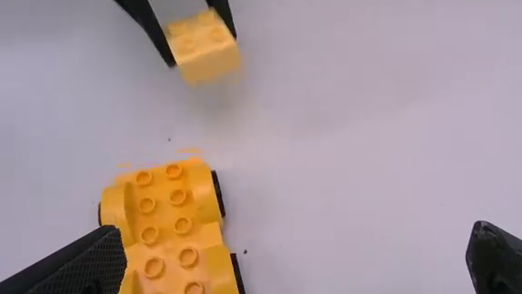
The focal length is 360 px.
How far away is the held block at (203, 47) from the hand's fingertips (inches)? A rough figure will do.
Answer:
Approx. 5 inches.
